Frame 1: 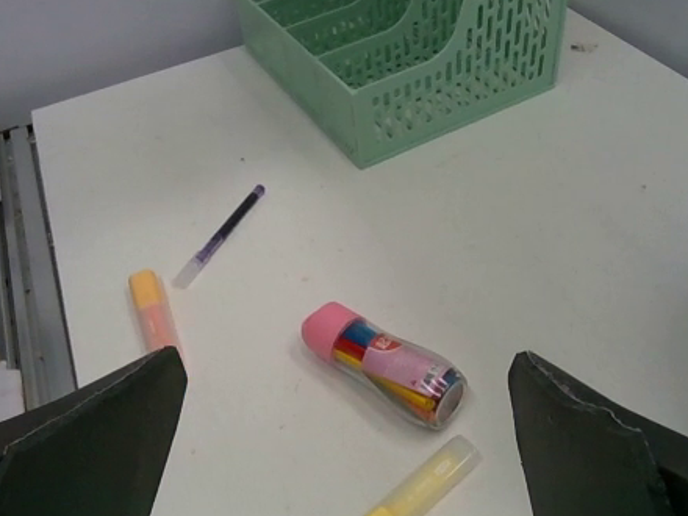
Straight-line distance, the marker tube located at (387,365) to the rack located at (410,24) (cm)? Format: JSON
{"result_cm": 39}
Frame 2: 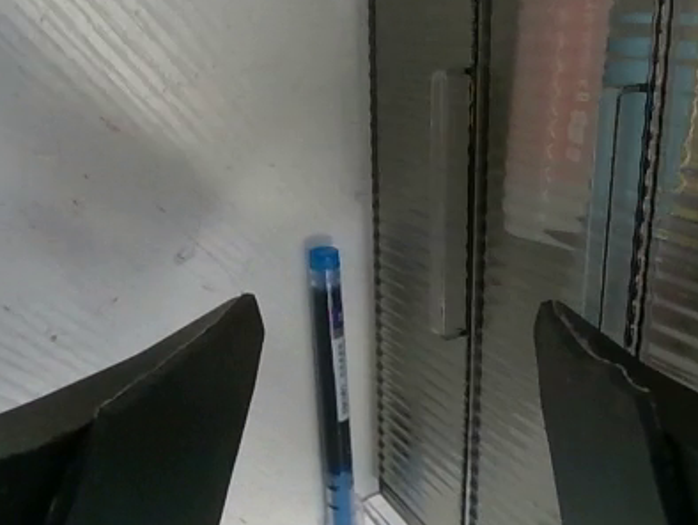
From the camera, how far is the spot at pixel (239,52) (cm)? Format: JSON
{"result_cm": 19}
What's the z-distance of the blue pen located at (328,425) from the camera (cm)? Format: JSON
{"result_cm": 23}
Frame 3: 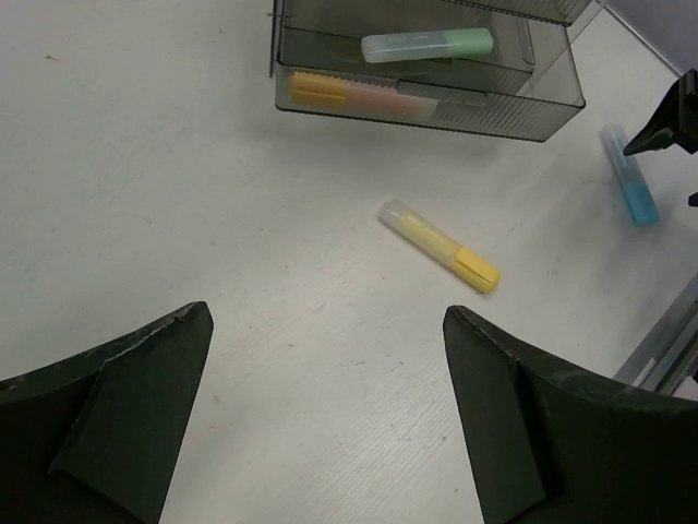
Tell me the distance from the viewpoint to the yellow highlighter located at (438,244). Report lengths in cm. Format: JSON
{"result_cm": 37}
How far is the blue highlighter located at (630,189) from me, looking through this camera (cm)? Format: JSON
{"result_cm": 44}
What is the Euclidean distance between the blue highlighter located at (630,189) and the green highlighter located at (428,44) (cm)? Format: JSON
{"result_cm": 26}
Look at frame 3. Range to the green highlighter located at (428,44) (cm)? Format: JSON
{"result_cm": 36}
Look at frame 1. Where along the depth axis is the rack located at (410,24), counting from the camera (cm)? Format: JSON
{"result_cm": 65}
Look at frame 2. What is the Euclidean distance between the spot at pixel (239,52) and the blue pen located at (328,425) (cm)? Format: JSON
{"result_cm": 12}
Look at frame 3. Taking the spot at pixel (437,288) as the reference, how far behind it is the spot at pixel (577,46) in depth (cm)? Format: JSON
{"result_cm": 14}
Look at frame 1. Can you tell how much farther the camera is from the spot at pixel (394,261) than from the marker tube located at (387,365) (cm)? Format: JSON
{"result_cm": 12}
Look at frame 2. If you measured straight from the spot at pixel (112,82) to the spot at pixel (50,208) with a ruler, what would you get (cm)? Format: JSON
{"result_cm": 3}
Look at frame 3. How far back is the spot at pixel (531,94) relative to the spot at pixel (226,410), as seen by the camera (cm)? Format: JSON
{"result_cm": 8}
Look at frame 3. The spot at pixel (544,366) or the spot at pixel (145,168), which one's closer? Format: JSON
{"result": "spot at pixel (544,366)"}
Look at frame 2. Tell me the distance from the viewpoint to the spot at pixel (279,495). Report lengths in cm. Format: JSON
{"result_cm": 24}
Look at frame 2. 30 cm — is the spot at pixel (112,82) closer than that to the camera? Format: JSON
{"result": true}
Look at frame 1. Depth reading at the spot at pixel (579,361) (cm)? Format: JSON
{"result_cm": 45}
